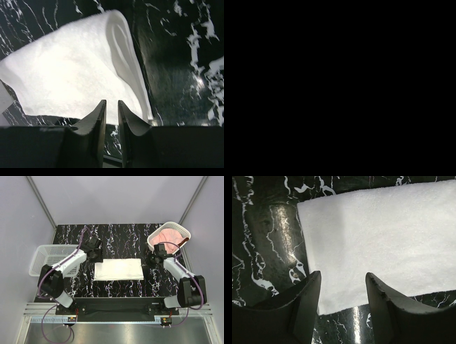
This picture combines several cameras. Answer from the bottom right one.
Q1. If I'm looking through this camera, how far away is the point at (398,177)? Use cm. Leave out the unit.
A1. 21.1

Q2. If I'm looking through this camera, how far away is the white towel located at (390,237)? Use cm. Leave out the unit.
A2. 23.6

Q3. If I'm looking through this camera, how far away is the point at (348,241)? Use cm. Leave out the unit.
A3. 23.2

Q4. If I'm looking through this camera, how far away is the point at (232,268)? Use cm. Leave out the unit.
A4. 23.2

